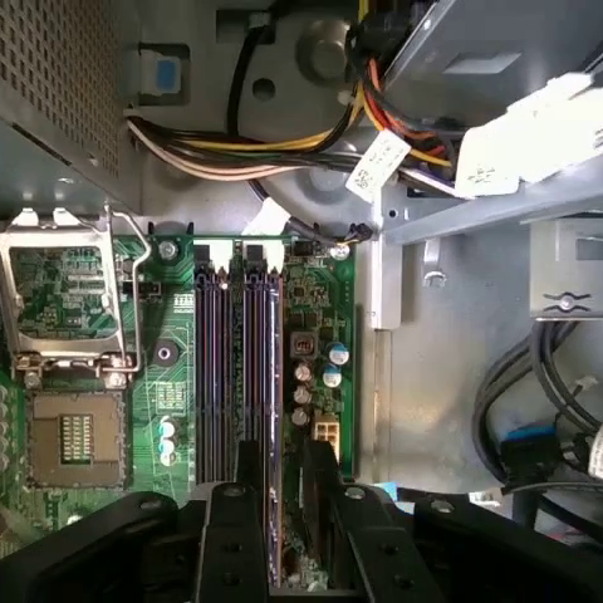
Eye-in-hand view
From the green motherboard at (170, 378) to the ram at (271, 378) it is 44 mm.
The open processor socket has a width of 39 mm.
